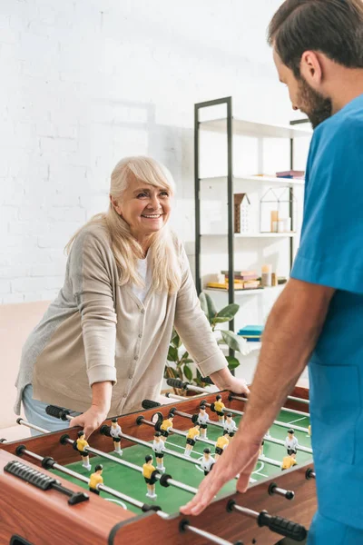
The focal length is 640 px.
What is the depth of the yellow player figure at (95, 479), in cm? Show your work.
Opposite edges: (100, 464), (93, 493)
Real size: about 6.3 cm
Size in the image = sqrt((100 - 93)^2 + (493 - 464)^2) = 30 px
Distance from the camera = focal length * real size / size in the image = 640 * 6.3 / 30 = 134.4 cm
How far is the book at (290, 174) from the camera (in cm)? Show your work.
Opposite edges: (275, 174), (304, 174)
Real size: about 23.6 cm
Size in the image = 304 - 275 = 29 px
Distance from the camera = focal length * real size / size in the image = 640 * 23.6 / 29 = 520.8 cm
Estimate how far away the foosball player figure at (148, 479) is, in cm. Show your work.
Opposite edges: (148, 454), (149, 497)
Real size: about 9.5 cm
Size in the image = sqrt((149 - 148)^2 + (497 - 454)^2) = 43 px
Distance from the camera = focal length * real size / size in the image = 640 * 9.5 / 43 = 141.4 cm
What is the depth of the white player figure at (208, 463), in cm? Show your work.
Opposite edges: (210, 450), (204, 475)
Real size: about 6.1 cm
Size in the image = sqrt((210 - 204)^2 + (475 - 450)^2) = 26 px
Distance from the camera = focal length * real size / size in the image = 640 * 6.1 / 26 = 150.2 cm
